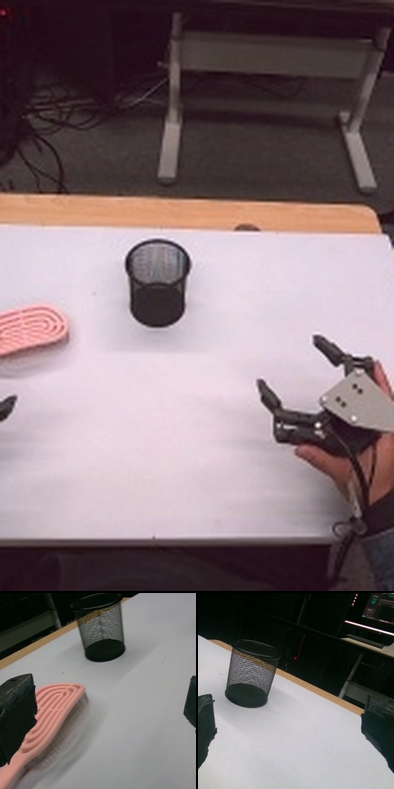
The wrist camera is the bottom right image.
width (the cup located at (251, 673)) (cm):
7.7
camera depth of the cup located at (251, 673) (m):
0.286
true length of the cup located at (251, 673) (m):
0.126
